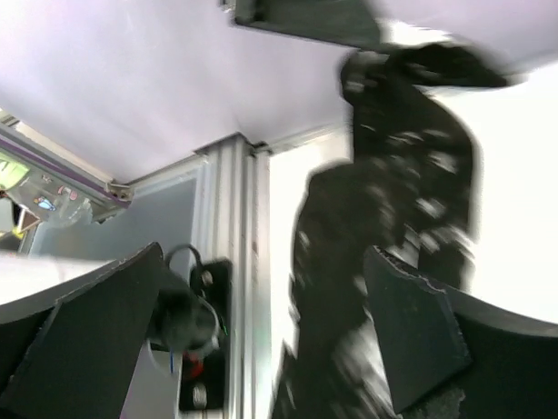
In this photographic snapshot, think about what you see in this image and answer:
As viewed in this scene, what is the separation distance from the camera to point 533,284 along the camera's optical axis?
1.125 feet

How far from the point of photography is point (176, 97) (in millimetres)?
535

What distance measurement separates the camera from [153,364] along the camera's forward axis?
49.9cm

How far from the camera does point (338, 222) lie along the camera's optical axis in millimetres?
465

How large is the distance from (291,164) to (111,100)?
0.29 meters

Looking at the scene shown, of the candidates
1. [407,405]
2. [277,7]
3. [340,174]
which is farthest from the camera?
[340,174]

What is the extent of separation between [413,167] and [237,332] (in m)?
0.31

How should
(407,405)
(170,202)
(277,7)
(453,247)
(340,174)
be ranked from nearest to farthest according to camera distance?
(407,405) → (277,7) → (453,247) → (340,174) → (170,202)

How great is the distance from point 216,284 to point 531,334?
477mm

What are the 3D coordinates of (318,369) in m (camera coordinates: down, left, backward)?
(0.179, -0.044, -0.393)

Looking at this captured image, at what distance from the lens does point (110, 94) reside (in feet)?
1.71

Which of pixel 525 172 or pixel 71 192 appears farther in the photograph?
pixel 71 192

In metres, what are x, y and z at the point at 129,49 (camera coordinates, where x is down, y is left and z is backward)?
(-0.206, 0.193, -0.457)

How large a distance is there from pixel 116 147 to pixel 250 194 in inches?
10.36

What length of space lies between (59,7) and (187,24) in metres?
0.14

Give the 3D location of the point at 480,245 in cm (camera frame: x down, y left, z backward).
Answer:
(3.9, -21.6, -38.0)

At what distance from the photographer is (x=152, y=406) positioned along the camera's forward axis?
47.1 cm

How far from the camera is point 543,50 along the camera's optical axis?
46.2 centimetres

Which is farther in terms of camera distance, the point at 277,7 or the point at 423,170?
the point at 423,170

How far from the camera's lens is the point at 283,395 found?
0.40m

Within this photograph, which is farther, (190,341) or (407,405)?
(190,341)

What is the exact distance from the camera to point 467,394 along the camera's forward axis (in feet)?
0.23

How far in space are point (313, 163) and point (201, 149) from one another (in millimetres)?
227
